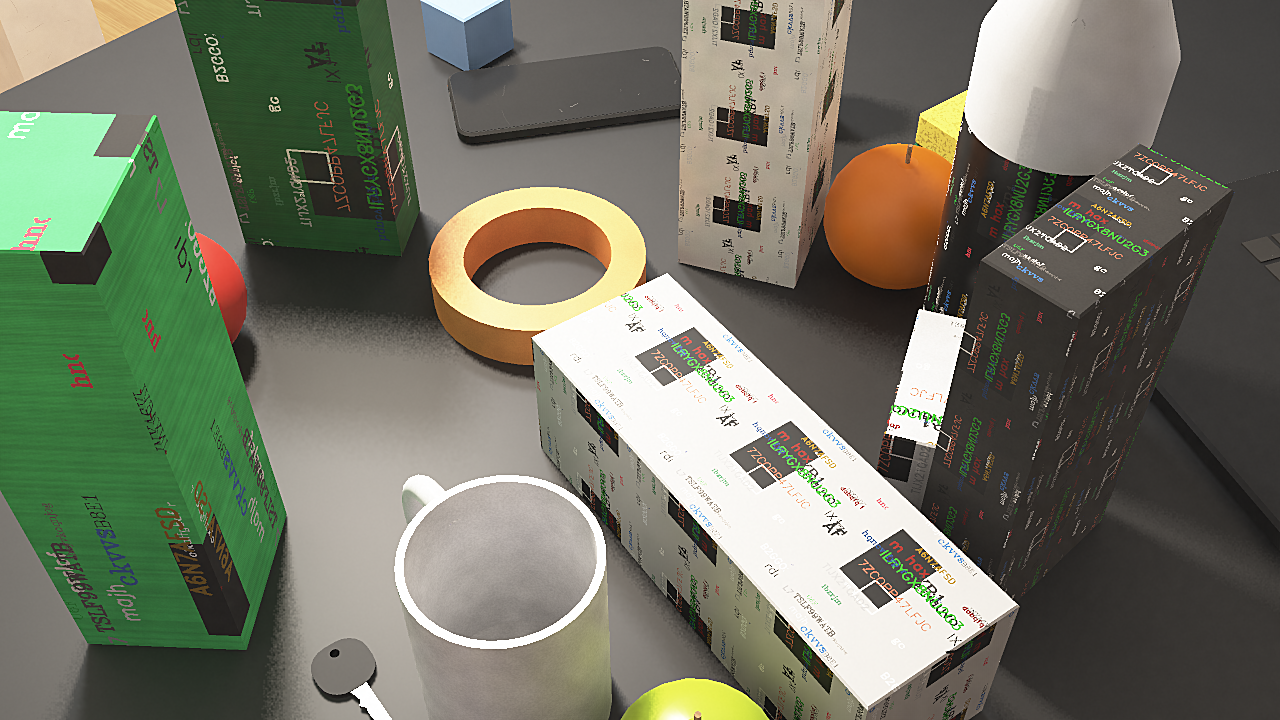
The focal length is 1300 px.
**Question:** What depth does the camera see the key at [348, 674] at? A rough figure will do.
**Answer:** The camera is 21 inches from the key at [348, 674].

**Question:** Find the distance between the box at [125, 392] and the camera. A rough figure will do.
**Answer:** Looks like 17 inches.

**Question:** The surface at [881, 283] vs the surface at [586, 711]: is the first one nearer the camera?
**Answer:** no

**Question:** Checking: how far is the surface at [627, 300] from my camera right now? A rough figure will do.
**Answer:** The depth is 22 inches.

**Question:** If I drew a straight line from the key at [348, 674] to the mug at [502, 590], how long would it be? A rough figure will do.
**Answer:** roughly 3 inches

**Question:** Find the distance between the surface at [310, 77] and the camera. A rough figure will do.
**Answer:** 25 inches from the camera.

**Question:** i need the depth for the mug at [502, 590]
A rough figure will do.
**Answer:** That's 21 inches.

